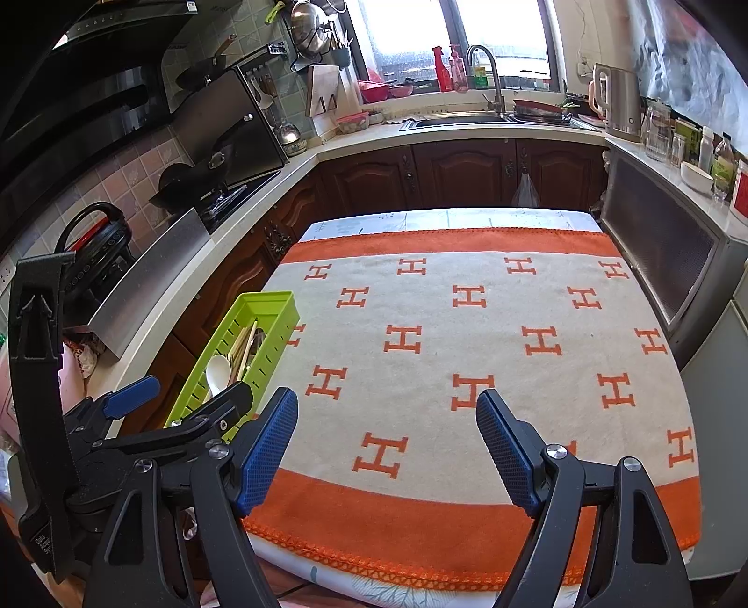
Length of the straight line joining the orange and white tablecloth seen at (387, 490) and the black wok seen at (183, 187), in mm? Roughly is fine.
868 millimetres
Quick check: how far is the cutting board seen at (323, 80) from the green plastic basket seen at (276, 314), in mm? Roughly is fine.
1095 millimetres
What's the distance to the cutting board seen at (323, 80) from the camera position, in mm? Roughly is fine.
871 millimetres
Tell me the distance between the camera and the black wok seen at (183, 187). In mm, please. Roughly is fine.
594 millimetres
